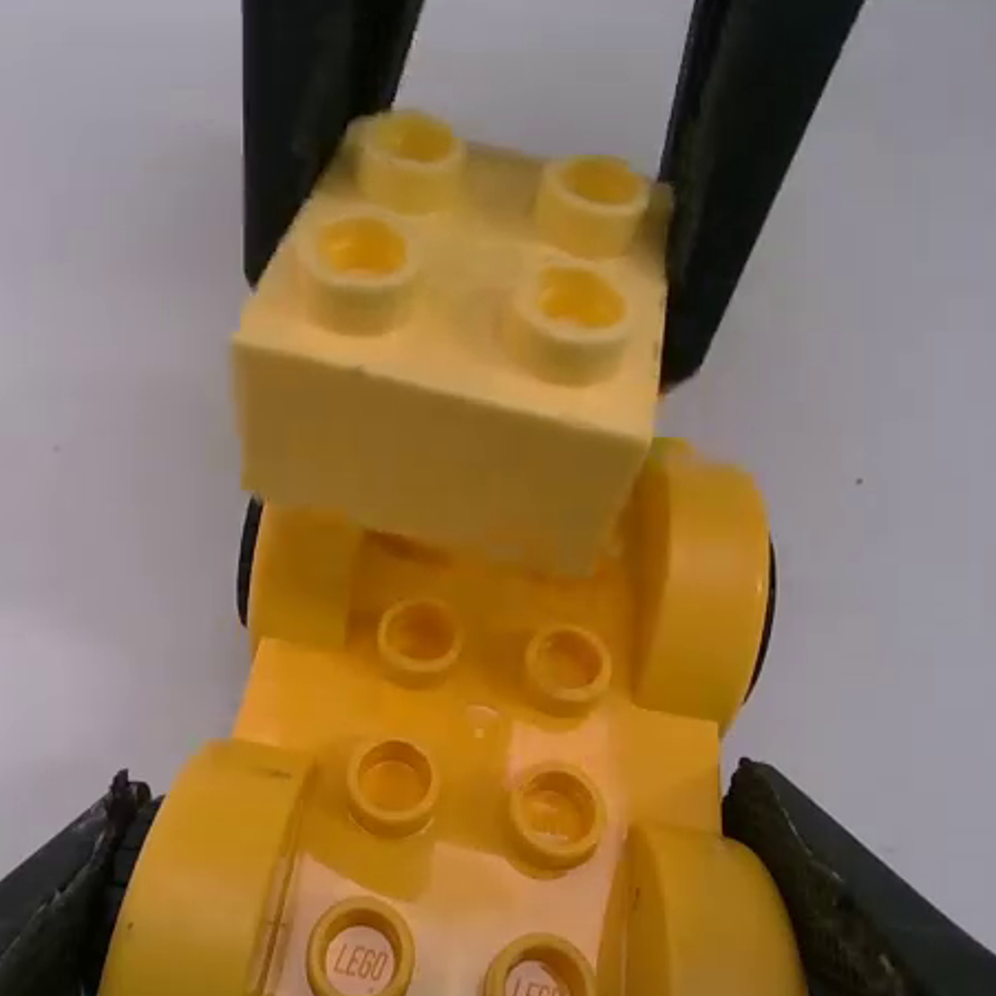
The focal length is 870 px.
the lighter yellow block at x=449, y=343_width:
3.2 cm.
